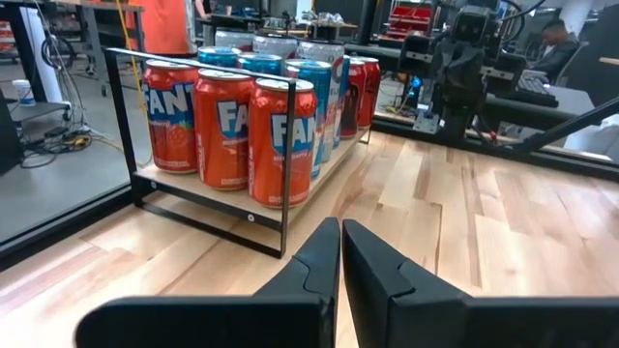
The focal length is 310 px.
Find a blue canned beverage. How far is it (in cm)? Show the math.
Pixel: (216, 56)
Edge pixels: (198, 55), (236, 58)
Apparent size = √((236 − 198)² + (58 − 55)²) = 38 px
True size ≈ 4.5 cm
Depth = focal length × true size / apparent size = 310 × 4.5 / 38 = 36.7 cm
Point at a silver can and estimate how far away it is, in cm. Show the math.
Pixel: (235, 39)
Edge pixels: (215, 35), (253, 43)
Apparent size = √((253 − 215)² + (43 − 35)²) = 39 px
True size ≈ 5.0 cm
Depth = focal length × true size / apparent size = 310 × 5.0 / 39 = 39.7 cm
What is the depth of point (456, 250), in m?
0.36
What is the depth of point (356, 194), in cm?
45.9
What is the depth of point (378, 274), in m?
0.07
